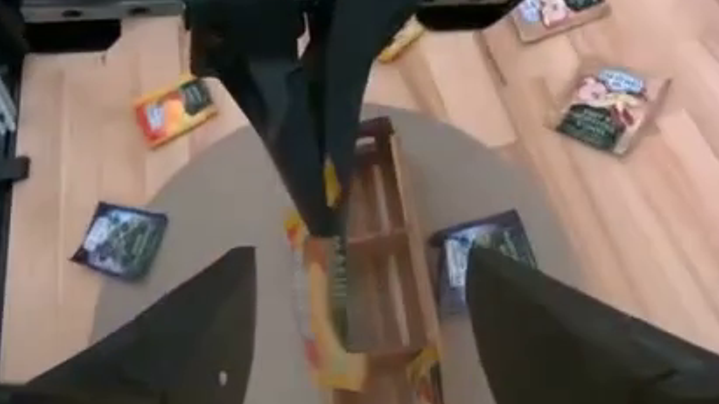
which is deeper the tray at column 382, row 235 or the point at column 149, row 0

The tray at column 382, row 235.

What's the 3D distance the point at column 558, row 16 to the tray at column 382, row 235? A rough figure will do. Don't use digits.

Ten inches.

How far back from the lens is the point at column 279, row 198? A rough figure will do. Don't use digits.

Nineteen inches.

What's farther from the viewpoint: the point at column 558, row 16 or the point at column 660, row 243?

The point at column 558, row 16.

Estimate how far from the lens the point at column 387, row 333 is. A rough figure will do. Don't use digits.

Sixteen inches.

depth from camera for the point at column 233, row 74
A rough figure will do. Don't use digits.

Seven inches.

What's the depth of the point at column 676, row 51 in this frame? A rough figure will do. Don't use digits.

Eighteen inches.

